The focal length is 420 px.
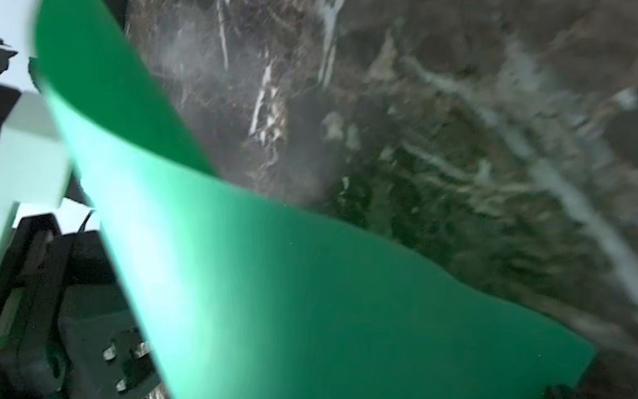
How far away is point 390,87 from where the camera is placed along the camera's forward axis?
13.8cm

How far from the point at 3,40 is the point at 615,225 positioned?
25.72 inches

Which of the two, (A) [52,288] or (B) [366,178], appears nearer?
(B) [366,178]

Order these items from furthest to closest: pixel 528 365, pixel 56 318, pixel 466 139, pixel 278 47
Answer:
pixel 278 47 → pixel 56 318 → pixel 466 139 → pixel 528 365

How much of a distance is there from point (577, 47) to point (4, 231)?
17.0cm

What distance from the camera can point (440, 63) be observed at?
11.9cm

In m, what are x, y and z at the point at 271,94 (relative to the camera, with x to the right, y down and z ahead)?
(-0.022, -0.049, 0.209)

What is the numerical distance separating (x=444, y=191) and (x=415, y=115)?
25 millimetres

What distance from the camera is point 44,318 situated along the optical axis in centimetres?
17.9

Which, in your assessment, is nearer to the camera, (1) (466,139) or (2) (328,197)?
(1) (466,139)

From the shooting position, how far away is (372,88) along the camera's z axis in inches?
5.73

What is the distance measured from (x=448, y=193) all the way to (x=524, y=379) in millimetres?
49

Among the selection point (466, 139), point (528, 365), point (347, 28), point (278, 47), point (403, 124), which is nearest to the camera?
point (528, 365)

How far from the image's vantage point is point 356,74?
15.3 centimetres

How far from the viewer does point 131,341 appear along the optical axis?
7.96 inches

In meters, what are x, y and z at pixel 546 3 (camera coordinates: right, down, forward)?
(0.054, -0.044, 0.092)

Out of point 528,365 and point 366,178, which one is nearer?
point 528,365

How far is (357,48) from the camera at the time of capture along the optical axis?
0.153 metres

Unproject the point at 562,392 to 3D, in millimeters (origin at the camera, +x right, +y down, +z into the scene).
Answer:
(52, 38, 86)

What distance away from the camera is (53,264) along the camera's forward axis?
0.202 meters

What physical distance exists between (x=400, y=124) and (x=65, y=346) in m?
0.156

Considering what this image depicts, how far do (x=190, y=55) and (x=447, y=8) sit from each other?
0.805 ft

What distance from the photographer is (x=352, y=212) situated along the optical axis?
0.516 feet
